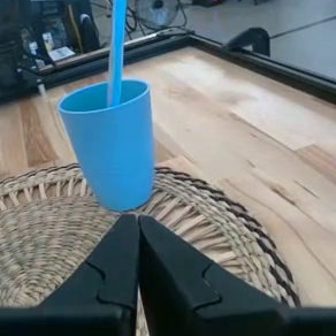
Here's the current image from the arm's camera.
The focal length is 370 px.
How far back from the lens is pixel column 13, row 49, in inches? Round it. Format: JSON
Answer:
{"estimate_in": 26}
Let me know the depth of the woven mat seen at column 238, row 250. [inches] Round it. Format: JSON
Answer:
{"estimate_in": 11}
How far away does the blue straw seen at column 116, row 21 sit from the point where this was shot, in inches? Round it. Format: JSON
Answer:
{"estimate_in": 9}
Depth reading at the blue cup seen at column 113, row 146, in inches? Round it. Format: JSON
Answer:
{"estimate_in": 12}
